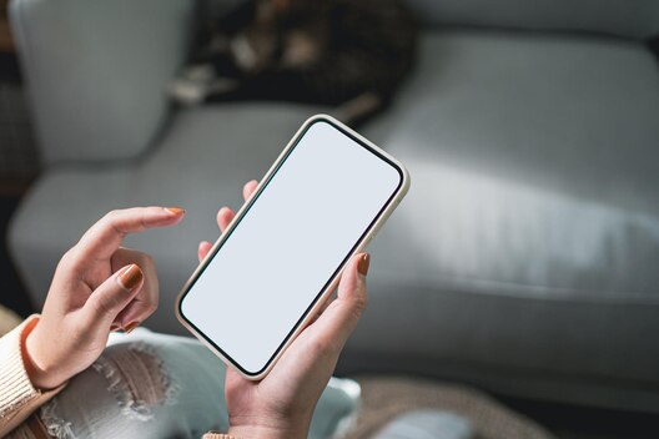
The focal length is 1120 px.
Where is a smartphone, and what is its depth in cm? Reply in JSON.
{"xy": [291, 245], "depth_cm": 61.9}
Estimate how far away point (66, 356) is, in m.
0.610
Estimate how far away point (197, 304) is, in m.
0.638
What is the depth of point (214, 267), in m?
0.636
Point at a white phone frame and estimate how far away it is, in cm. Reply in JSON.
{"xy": [337, 273], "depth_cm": 60.8}
